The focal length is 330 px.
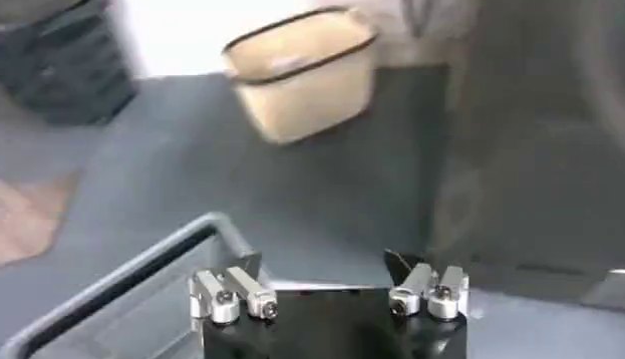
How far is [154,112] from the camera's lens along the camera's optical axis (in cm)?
109.1

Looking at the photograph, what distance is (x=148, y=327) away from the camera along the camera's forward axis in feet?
1.70

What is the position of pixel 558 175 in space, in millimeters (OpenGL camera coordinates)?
(260, 4, -349)

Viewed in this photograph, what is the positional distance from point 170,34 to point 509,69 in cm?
111.1

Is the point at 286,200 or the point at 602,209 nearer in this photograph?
the point at 602,209

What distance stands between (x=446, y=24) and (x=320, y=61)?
0.52 m

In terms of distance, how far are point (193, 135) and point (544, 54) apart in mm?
891

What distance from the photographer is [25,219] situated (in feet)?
2.72

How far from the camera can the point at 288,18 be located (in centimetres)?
91.3

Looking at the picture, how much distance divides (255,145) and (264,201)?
20.9 centimetres

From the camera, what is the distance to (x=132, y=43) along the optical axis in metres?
1.15

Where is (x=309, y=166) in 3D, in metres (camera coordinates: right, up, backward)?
(-0.008, 0.031, -0.820)

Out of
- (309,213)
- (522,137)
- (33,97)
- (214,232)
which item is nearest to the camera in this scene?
(522,137)

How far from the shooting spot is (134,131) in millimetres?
1035

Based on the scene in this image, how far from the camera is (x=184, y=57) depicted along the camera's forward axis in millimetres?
1166

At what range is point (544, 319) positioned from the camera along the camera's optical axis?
0.52 metres

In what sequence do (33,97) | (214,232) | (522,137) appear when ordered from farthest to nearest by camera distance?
(33,97), (214,232), (522,137)

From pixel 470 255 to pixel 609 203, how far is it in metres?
0.18

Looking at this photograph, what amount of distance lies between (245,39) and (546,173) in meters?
0.76

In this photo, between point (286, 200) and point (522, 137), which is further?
point (286, 200)

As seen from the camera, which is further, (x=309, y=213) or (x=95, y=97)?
(x=95, y=97)

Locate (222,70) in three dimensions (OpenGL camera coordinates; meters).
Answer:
(-0.325, 0.391, -1.191)

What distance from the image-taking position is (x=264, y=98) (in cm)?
74.5
